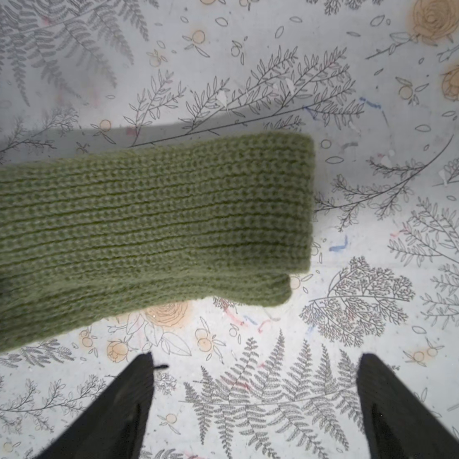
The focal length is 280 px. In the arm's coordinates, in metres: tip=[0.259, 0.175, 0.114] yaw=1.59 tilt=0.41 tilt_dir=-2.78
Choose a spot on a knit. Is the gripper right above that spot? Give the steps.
Knit: at (92, 237)
Where the gripper would land: (276, 286)
Offset right in the image ≈ -0.109 m
Offset up in the image ≈ 0.030 m
Image right, in the arm's axes = (cos(yaw), sin(yaw)) = (cos(1.59), sin(1.59)) = (-0.019, 1.000)
Image up, in the arm's axes = (-sin(yaw), cos(yaw)) = (-1.000, -0.019)
Move = offset right × image right + offset up × image up = -0.109 × (-0.019, 1.000) + 0.030 × (-1.000, -0.019) = (-0.028, -0.110) m
New position = tip + move = (0.259, 0.175) + (-0.028, -0.110) = (0.231, 0.065) m
Length of the move = √((-0.028)² + (-0.110)²) = 0.114 m
Lined up (within 0.02 m)? 0.114 ≥ 0.02, so no
